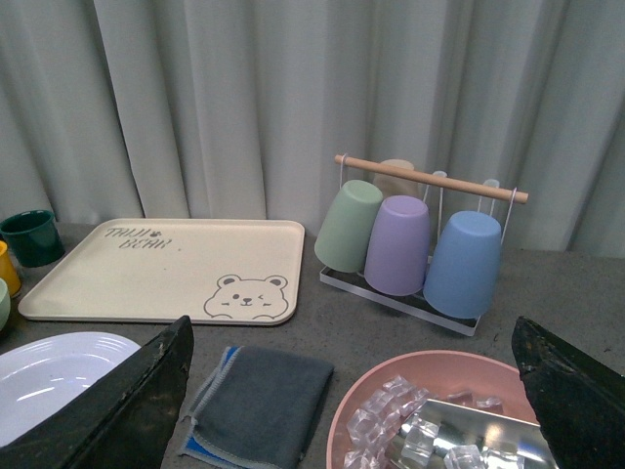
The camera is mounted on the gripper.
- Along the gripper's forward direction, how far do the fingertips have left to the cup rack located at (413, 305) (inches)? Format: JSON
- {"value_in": 12.8}
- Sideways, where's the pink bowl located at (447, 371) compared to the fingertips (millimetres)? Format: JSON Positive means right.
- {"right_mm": 109}
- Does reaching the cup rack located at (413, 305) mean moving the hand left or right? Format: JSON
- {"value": "right"}
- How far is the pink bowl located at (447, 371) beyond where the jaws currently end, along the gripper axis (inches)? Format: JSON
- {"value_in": 6.3}
